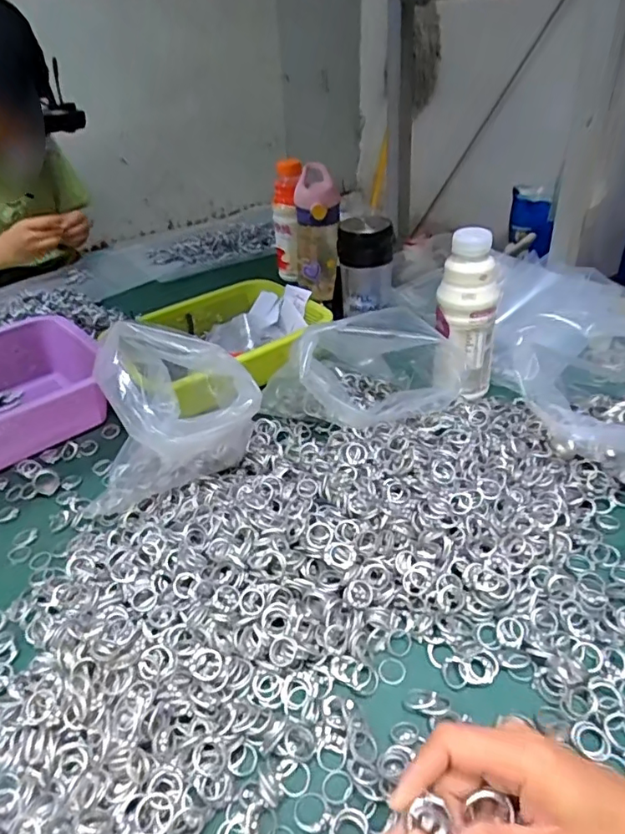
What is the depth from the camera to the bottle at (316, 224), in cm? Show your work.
Edge pixels: (316, 161), (316, 301)
True size across the line of sight ≈ 23.0 cm
Apparent size = 301 - 161 = 140 px
Focal length ≈ 560 px
Distance = focal length · true size / apparent size = 560 · 23.0 / 140 = 92.0 cm
